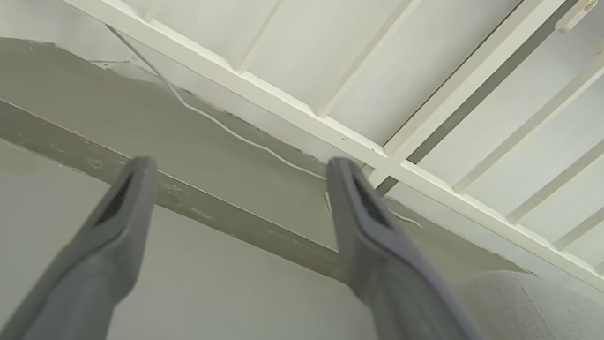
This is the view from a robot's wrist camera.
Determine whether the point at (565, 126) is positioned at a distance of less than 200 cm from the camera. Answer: yes
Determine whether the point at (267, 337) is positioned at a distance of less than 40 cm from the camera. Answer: no
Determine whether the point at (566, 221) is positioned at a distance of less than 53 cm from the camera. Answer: no
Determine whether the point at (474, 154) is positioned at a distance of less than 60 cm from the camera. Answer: no
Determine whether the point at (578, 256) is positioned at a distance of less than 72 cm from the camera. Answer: no
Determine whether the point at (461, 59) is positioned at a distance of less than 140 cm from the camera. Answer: yes
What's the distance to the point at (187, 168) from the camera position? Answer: about 79.9 cm
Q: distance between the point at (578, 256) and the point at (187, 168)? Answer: about 107.2 cm
